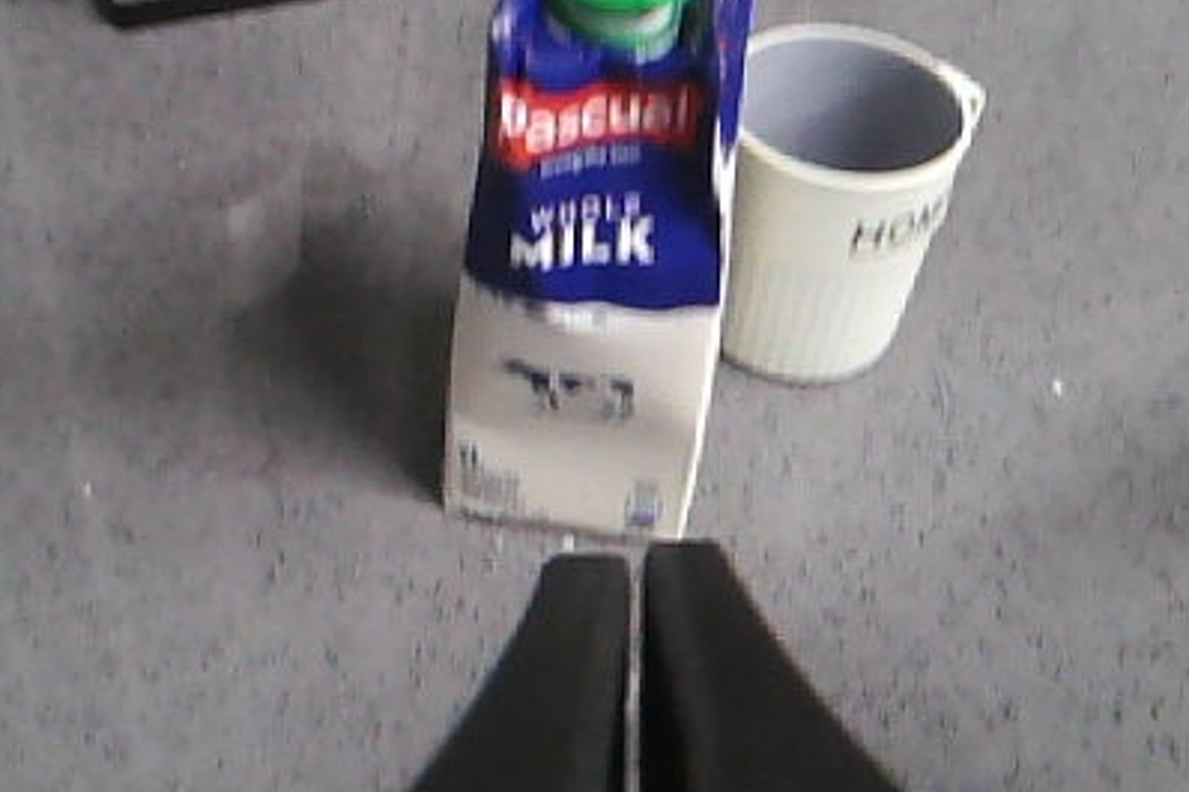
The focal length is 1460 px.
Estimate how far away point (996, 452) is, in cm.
48.6
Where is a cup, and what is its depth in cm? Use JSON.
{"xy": [840, 198], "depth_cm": 43.7}
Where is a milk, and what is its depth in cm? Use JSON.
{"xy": [595, 186], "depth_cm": 34.5}
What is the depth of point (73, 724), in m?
0.384
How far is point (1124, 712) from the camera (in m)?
0.423
